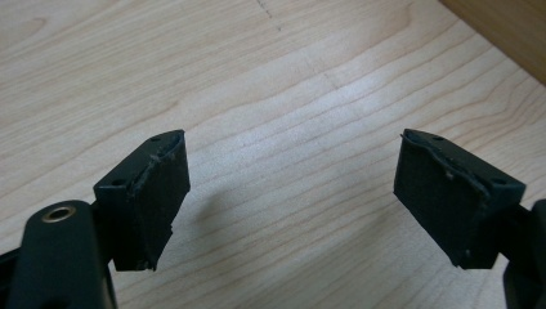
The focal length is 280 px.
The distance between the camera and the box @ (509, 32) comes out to thirteen centimetres.
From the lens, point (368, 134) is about twelve centimetres away.
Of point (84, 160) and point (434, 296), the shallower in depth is point (434, 296).
